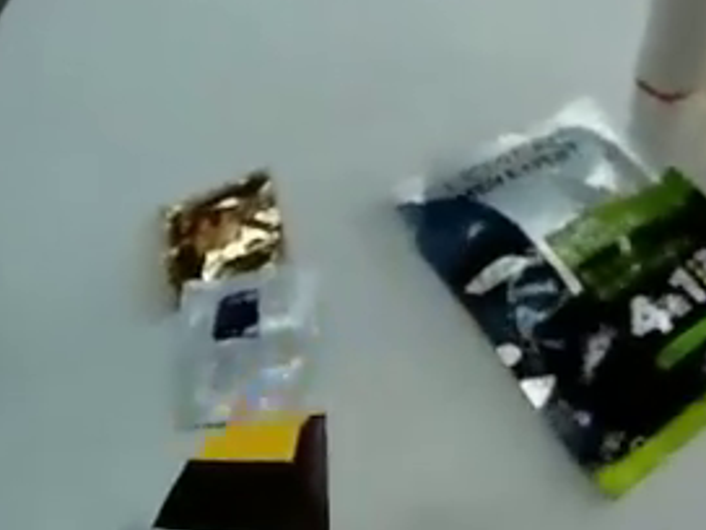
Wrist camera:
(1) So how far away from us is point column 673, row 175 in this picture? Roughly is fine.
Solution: Its depth is about 0.21 meters.
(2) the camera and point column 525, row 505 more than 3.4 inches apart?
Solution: Yep
